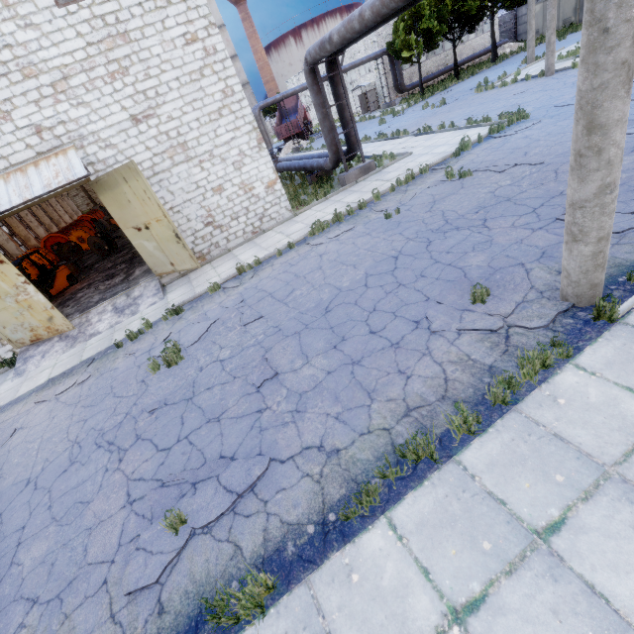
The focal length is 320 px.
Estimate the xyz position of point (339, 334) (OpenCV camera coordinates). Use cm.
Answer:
(44, 34, 624)

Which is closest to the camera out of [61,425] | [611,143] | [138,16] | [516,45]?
[611,143]

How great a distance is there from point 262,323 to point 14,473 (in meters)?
5.83

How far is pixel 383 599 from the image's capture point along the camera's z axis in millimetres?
2887

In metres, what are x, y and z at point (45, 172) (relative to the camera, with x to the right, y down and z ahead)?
(-8.43, -4.47, 9.83)

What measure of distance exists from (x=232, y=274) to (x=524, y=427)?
30.5 ft

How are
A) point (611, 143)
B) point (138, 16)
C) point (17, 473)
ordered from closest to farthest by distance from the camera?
point (611, 143) → point (17, 473) → point (138, 16)

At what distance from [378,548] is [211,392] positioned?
13.6ft

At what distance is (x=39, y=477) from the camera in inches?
238

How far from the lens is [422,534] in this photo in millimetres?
3172

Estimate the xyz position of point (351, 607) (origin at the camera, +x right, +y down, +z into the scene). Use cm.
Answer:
(32, 268, 292)

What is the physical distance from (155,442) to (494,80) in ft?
107

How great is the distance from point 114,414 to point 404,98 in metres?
40.1

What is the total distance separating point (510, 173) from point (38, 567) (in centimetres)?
1339

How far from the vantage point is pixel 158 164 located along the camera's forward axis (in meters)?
11.7

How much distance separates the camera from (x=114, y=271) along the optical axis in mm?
16812

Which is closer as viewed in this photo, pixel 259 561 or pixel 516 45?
pixel 259 561

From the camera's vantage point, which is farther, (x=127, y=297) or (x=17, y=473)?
(x=127, y=297)

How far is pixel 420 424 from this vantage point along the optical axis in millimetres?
4117

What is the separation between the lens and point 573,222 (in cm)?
415

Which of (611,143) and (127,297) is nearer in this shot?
(611,143)

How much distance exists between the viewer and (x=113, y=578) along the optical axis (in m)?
3.96

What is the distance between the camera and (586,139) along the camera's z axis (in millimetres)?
3559
